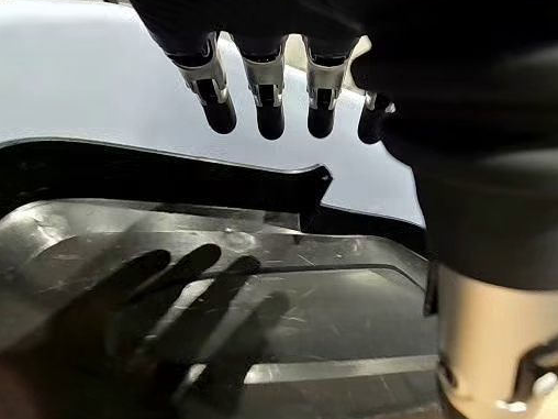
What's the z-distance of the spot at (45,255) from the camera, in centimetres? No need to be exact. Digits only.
12
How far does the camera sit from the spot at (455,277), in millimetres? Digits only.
63
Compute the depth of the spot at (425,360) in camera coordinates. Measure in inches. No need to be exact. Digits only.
6
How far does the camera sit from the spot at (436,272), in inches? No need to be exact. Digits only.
3
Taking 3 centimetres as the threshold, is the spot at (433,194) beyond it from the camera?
Yes.
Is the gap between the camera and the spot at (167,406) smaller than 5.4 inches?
Yes.
